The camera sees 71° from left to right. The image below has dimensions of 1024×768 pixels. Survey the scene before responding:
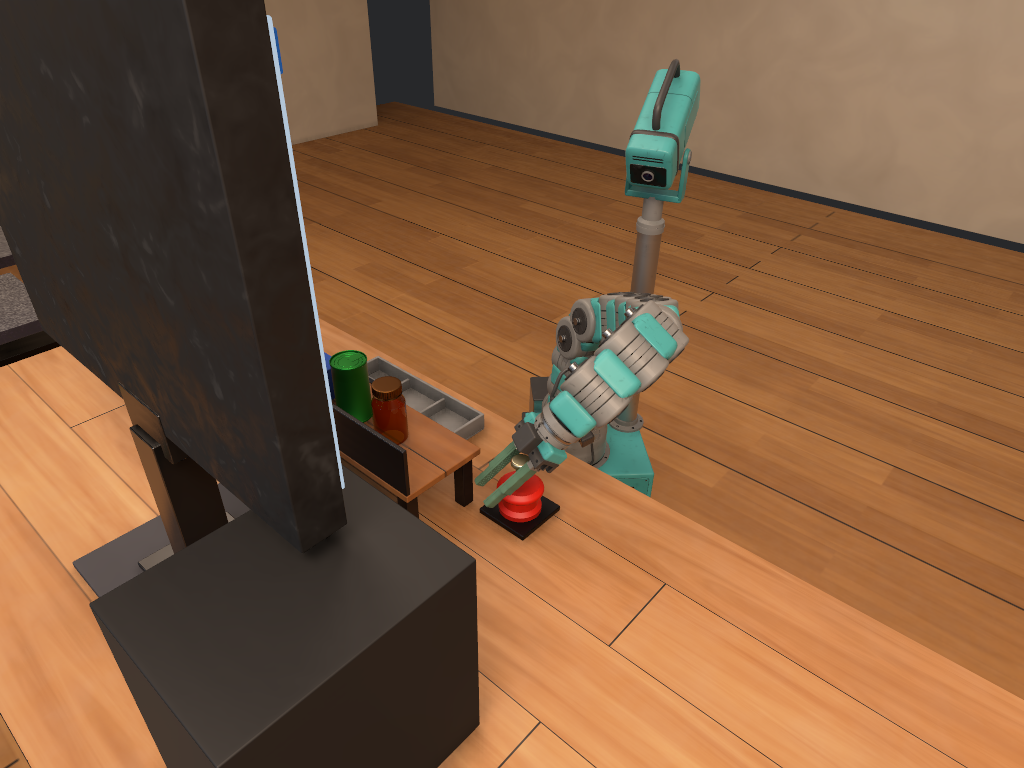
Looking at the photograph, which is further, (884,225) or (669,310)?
(884,225)

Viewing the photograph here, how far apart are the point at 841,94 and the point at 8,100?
15.536 ft

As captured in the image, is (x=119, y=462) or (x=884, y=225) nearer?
(x=119, y=462)

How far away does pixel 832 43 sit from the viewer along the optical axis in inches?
169.96

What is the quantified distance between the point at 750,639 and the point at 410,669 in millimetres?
498

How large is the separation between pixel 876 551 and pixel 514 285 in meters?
2.05

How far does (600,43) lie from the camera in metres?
5.35

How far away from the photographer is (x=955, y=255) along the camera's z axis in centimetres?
393.7

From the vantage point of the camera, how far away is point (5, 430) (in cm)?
129.3

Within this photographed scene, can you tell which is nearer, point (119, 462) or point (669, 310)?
point (669, 310)

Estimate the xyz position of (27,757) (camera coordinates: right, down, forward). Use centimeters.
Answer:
(-54.3, 41.9, 79.9)

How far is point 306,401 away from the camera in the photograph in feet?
1.94

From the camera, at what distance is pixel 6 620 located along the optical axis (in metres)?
0.95

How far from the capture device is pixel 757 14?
4.53 meters

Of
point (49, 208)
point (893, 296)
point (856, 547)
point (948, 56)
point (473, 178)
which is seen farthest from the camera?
point (473, 178)

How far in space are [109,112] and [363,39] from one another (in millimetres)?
5839

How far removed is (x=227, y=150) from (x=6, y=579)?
875mm

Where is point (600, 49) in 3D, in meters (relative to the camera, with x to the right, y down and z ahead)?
(0.667, -2.521, 5.369)

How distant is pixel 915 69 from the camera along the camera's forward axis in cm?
408.9

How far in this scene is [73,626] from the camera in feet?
3.10

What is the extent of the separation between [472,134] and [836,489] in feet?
14.95

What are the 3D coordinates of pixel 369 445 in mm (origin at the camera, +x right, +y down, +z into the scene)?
(-201, 87, 1007)

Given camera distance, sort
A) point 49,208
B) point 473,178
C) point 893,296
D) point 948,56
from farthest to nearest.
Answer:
point 473,178, point 948,56, point 893,296, point 49,208
